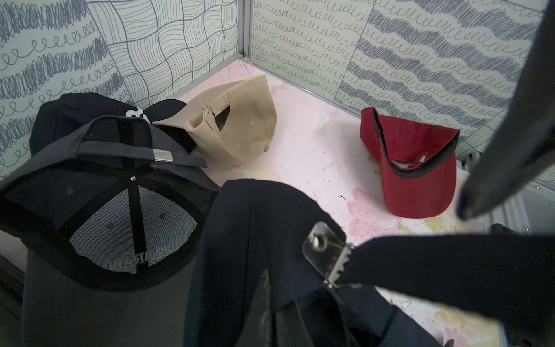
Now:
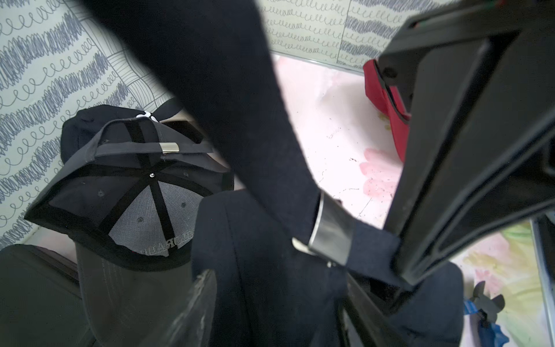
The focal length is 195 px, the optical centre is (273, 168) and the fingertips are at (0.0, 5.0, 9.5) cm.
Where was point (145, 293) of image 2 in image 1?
[102, 319]
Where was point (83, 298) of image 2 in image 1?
[24, 322]
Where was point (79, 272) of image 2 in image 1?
[25, 286]
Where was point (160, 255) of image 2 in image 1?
[126, 271]
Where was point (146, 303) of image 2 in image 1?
[101, 331]
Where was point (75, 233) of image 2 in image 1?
[29, 237]
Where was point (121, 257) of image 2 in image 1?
[80, 271]
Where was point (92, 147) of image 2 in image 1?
[76, 141]
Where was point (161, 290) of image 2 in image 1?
[122, 316]
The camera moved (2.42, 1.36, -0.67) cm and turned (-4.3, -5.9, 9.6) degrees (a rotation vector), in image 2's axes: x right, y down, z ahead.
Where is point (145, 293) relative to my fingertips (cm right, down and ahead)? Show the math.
In image 1: (102, 319)
Lens distortion: small, but non-square pixels can throw off triangulation
Estimated depth ~ 23.4 cm
Right of the camera ~ -15.4 cm
Down from the camera ~ 14.0 cm
From the fingertips = (right, down, depth) - fingertips = (-15.4, 14.0, 23.4) - (0.0, 5.0, 9.5) = (-15.4, 9.0, 13.9) cm
Would closing now pinch that exact spot? no
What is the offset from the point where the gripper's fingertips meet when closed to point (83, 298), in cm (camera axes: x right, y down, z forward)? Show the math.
In image 1: (24, 322)
Lens distortion: small, but non-square pixels can throw off triangulation
Estimated depth ~ 19.2 cm
Right of the camera ~ -18.7 cm
Down from the camera ~ 12.0 cm
From the fingertips = (right, down, depth) - fingertips = (-18.7, 12.0, 19.2) - (0.0, 5.0, 9.5) = (-18.7, 7.0, 9.7) cm
Would closing now pinch that exact spot? no
